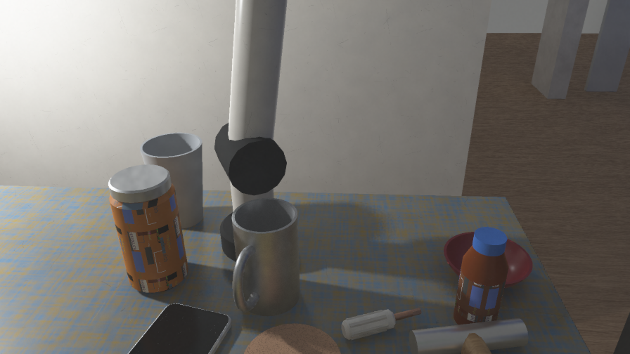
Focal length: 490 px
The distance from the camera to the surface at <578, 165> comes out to 2277mm.
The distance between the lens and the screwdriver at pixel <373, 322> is 492mm.
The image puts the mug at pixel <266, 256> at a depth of 488mm.
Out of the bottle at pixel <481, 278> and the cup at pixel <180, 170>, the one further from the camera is the cup.
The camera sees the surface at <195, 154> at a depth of 629mm.
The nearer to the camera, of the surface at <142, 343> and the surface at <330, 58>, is the surface at <142, 343>.
